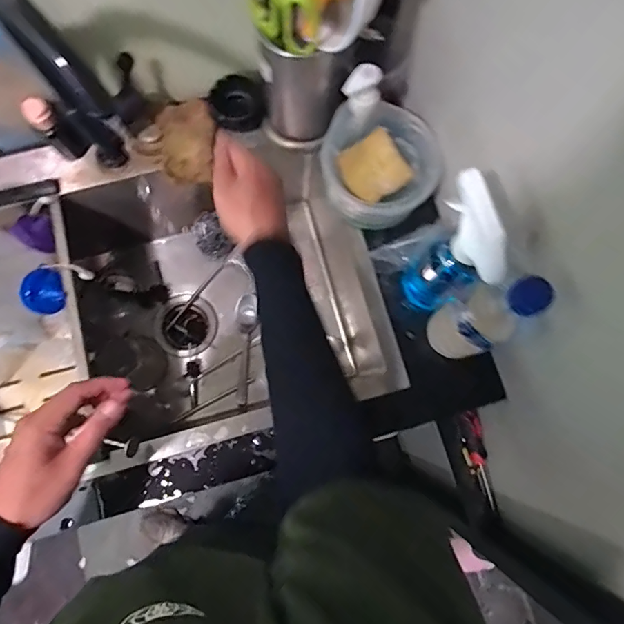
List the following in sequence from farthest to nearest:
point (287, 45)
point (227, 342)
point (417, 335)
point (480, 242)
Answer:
point (227, 342) → point (417, 335) → point (287, 45) → point (480, 242)

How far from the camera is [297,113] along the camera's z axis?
59.2 centimetres

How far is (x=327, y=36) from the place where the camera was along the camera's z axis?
470mm

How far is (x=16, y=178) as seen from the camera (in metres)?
0.617

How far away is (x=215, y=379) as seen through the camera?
2.533 feet

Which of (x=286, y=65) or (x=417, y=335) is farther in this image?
(x=417, y=335)

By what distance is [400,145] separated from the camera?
0.583 m

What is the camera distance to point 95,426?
0.405 m

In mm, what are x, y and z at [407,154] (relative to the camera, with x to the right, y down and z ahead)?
(124, -203, 584)

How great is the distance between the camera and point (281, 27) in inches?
18.09

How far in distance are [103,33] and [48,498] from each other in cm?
49.3

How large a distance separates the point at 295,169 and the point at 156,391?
1.492ft

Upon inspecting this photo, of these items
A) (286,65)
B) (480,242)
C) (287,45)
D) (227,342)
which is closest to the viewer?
(480,242)

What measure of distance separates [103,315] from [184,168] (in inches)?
12.75

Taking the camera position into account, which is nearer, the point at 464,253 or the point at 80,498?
the point at 464,253

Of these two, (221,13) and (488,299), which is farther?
(221,13)

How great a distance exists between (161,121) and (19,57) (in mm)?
171

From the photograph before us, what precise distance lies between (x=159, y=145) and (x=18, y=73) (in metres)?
0.168

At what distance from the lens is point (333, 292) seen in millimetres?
801

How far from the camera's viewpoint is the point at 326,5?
460mm

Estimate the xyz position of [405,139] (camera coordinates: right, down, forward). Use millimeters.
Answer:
(120, -222, 578)

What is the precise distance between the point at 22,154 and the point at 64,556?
52.8 centimetres

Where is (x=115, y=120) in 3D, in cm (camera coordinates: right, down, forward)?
(-14.8, -14.4, 34.0)
